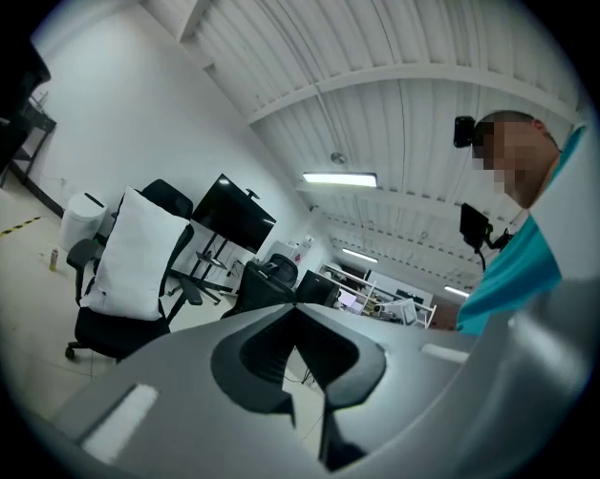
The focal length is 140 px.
Question: What depth would a depth sensor at the camera report for the point at (200, 214)?
Answer: Maybe 5.2 ft.

Question: Tell me the distance between the point at (287, 184) and the point at (427, 217).
Answer: They're about 9.1 ft apart.

Question: Say the depth of the point at (429, 230).
Answer: The depth is 7.3 ft.

Question: how far is it the point at (233, 255) to the point at (200, 214)
Answer: I get 3.5 ft.

Question: which one closer to camera, the point at (249, 146) or the point at (287, 184)?
Answer: Should be the point at (249, 146).

Question: How distant is the point at (249, 146) from the point at (429, 230)?
Answer: Looks like 11.8 ft.

Question: Which is closer: the point at (271, 277), the point at (427, 217)?
Answer: The point at (271, 277) is the nearer one.

